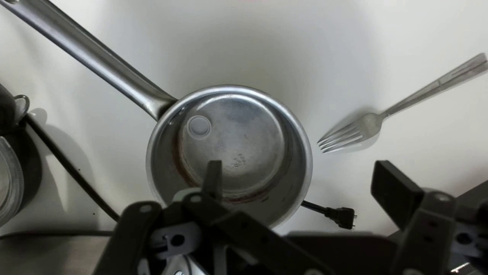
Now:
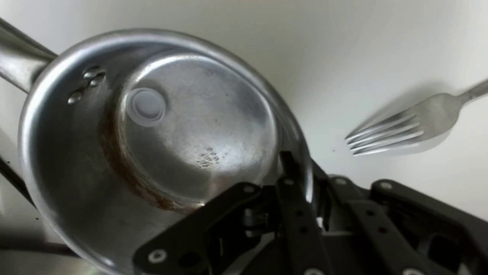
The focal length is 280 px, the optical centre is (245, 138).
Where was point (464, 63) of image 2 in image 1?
[381, 95]
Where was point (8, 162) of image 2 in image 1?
[79, 169]
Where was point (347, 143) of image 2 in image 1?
[319, 145]
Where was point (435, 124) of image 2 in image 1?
[369, 131]
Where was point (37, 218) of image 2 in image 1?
[94, 213]
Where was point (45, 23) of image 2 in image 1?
hidden
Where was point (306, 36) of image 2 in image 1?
[291, 80]
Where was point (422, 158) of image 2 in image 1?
[364, 153]
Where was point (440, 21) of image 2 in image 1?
[365, 72]
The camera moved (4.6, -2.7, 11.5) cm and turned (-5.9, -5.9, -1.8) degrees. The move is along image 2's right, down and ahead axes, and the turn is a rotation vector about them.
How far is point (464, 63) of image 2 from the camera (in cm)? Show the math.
Match in image 1: (381, 95)
Lens distortion: small
Corrected for the turn = (381, 95) rotated by (5.9, 5.9, 1.8) degrees = (424, 67)
Disparity in x = 424 − 464 = -40 px
Pixels from centre = 424 − 245 = 179 px
Depth = (focal length × move right − pixels from centre × move ahead) / disparity = (280 × 4.6 − 179 × 11.5) / (-40) = (1288 − 2058.5) / (-40) = -770.5 / (-40) = 19.3 cm
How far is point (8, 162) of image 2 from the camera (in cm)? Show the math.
Match in image 1: (79, 169)
Lens distortion: small
Corrected for the turn = (79, 169) rotated by (5.9, 5.9, 1.8) degrees = (116, 135)
Disparity in x = 116 − 8 = 108 px
Pixels from centre = 116 − 245 = -129 px
Depth = (focal length × move right − pixels from centre × move ahead) / disparity = (280 × 4.6 − (-129) × 11.5) / 108 = (1288 − (-1483.5)) / 108 = 2771.5 / 108 = 25.7 cm
